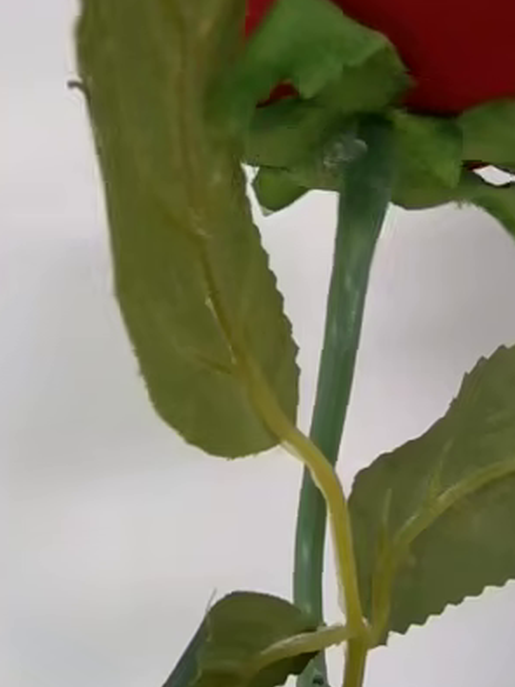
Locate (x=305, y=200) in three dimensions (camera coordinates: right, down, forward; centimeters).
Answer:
(1.6, -4.7, 23.1)

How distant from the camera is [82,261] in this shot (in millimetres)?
238

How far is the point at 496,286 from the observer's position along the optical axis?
0.219m

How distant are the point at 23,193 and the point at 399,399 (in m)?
0.145

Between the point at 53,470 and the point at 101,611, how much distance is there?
0.161ft

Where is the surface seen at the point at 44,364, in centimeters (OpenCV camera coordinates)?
(-7.1, 0.7, 23.5)

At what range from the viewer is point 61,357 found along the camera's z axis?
235 millimetres

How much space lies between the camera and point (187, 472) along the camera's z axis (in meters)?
0.223

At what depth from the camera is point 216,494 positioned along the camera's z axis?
22.1cm

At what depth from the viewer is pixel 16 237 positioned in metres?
0.243

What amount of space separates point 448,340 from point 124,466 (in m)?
0.114

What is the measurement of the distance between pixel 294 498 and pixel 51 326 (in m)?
0.100

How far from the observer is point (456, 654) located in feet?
0.668

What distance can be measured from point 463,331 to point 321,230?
57mm

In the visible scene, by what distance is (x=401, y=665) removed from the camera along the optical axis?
20.5 centimetres

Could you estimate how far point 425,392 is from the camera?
21.7 cm

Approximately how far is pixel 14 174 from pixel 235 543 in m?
0.146

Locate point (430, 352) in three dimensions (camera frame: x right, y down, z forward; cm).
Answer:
(5.6, 0.3, 21.9)
